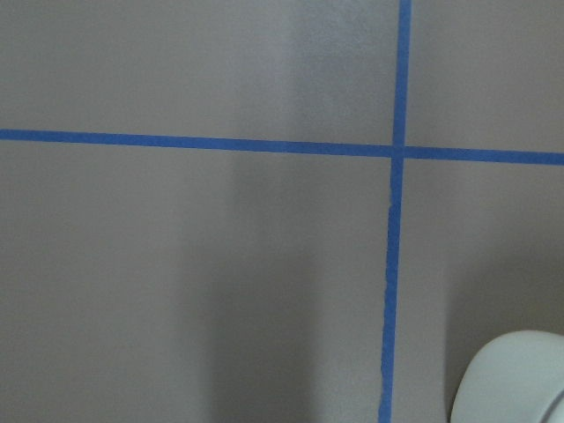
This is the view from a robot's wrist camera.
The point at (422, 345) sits 0.330 m from the camera.
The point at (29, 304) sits 0.366 m from the camera.
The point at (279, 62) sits 0.361 m from the camera.
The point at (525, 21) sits 0.341 m from the camera.
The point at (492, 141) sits 0.337 m from the camera.
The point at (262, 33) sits 0.364 m from the camera.
